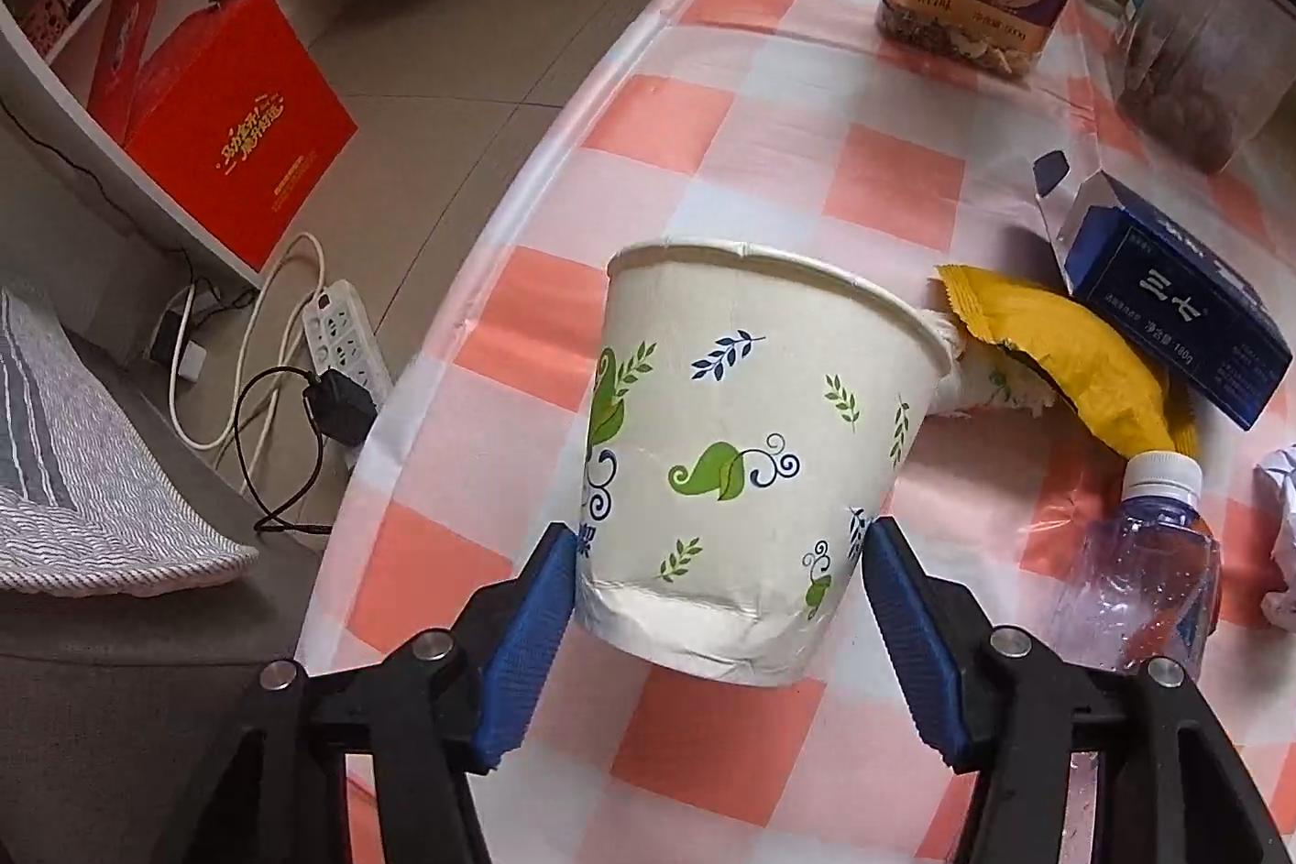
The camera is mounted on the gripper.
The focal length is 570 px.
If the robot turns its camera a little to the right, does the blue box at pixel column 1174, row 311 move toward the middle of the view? yes
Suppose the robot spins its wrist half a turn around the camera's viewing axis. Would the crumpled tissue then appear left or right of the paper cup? left
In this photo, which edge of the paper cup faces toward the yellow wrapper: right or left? right
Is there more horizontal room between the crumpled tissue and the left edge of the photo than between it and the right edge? yes
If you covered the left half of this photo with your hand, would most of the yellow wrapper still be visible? yes
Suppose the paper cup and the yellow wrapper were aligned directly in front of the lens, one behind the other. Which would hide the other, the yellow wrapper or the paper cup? the paper cup
